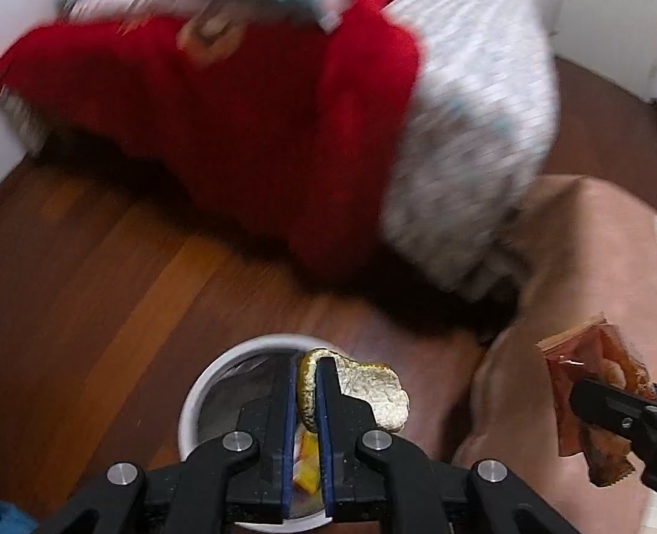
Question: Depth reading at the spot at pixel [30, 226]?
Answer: The z-distance from the camera to the spot at pixel [30, 226] is 932 millimeters.

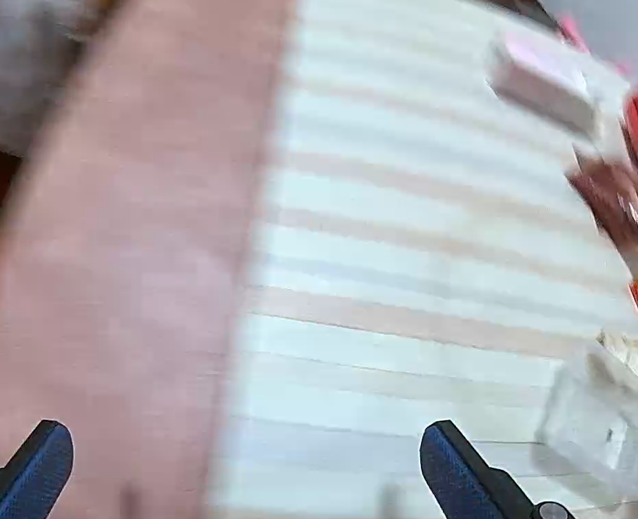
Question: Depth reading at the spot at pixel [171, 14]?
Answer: The z-distance from the camera to the spot at pixel [171, 14] is 279 millimeters.

